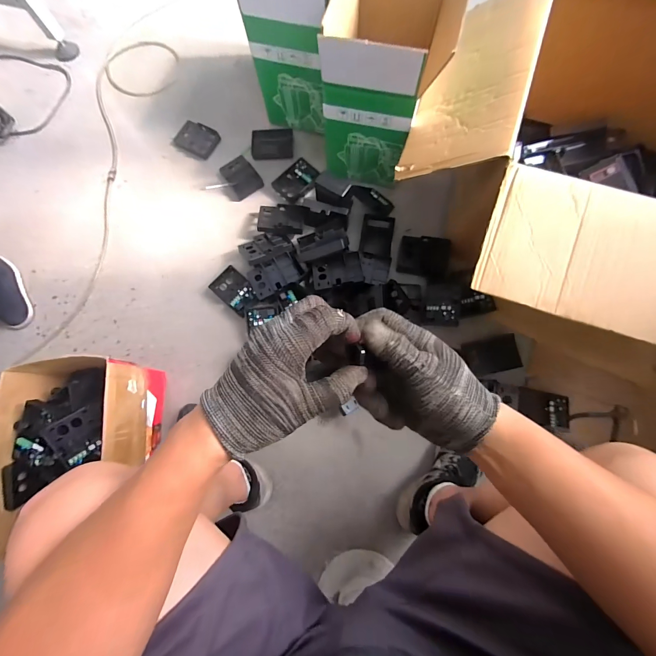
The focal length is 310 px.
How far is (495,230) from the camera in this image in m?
0.50

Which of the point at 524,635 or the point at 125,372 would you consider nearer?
the point at 524,635

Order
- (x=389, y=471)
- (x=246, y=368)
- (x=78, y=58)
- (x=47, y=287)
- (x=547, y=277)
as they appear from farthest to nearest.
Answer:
(x=78, y=58)
(x=47, y=287)
(x=389, y=471)
(x=547, y=277)
(x=246, y=368)

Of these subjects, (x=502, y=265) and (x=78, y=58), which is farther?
(x=78, y=58)

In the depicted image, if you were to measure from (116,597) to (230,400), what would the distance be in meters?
0.15

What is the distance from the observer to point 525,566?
0.34 meters

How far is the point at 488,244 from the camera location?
0.50m

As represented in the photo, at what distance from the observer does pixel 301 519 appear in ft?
2.34

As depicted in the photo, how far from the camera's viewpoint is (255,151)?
36.54 inches

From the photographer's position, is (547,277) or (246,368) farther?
(547,277)

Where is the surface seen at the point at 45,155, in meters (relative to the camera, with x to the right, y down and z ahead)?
(-0.835, -0.510, 0.928)

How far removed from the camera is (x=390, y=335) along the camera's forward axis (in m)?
0.26

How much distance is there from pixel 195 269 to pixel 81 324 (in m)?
0.33

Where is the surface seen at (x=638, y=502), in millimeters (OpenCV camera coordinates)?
(231, 130, 234)

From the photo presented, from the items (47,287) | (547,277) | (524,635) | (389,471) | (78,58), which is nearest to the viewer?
(524,635)

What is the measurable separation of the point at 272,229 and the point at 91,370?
0.55 meters

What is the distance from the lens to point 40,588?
0.22 metres

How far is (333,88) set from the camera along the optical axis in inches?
25.67

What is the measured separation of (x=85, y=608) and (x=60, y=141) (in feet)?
4.02

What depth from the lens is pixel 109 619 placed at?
0.21m

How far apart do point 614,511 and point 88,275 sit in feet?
3.64

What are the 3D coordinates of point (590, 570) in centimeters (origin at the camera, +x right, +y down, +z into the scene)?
(20.6, 19.0, 24.6)

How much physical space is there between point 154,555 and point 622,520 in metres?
0.34
